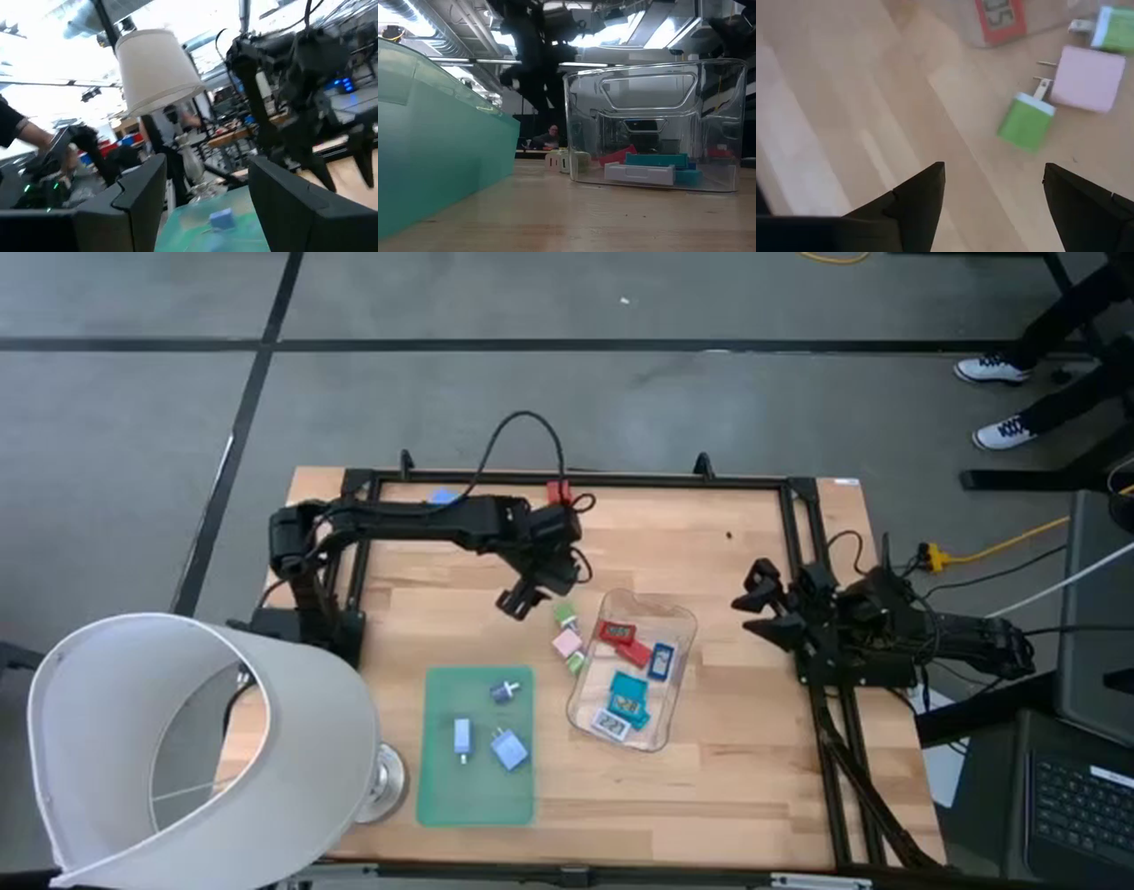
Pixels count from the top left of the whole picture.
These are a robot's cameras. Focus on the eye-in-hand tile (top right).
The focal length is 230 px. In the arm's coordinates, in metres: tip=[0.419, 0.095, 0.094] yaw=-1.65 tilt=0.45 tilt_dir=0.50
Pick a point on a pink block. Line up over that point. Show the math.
Pink block: at (1089, 78)
Going straight down, the gripper lands at: (1013, 155)
Error right in the image ≈ 0.059 m
Error up in the image ≈ 0.059 m
Image right, in the arm's axes = (cos(yaw), sin(yaw)) = (cos(-1.65), sin(-1.65)) = (-0.079, -0.997)
Image up, in the arm's axes = (-sin(yaw), cos(yaw)) = (0.997, -0.079)
Move = error right · image right + error up · image up = 0.059 · (-0.079, -0.997) + 0.059 · (0.997, -0.079) = (0.054, -0.063) m
New position = tip + move = (0.419, 0.095) + (0.054, -0.063) = (0.473, 0.032) m
Length of the move = √(0.054² + (-0.063)²) = 0.083 m
Lined up already (within 0.02 m)? 0.083 ≥ 0.02, so no
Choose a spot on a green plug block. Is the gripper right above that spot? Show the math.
Green plug block: at (1025, 123)
Going straight down, the gripper lands at: (1013, 155)
Error right in the image ≈ 0.012 m
Error up in the image ≈ 0.026 m
Image right, in the arm's axes = (cos(yaw), sin(yaw)) = (cos(-1.65), sin(-1.65)) = (-0.079, -0.997)
Image up, in the arm's axes = (-sin(yaw), cos(yaw)) = (0.997, -0.079)
Move = error right · image right + error up · image up = 0.012 · (-0.079, -0.997) + 0.026 · (0.997, -0.079) = (0.025, -0.014) m
New position = tip + move = (0.419, 0.095) + (0.025, -0.014) = (0.444, 0.081) m
Length of the move = √(0.025² + (-0.014)²) = 0.029 m
Lined up (within 0.02 m)? 0.029 ≥ 0.02, so no
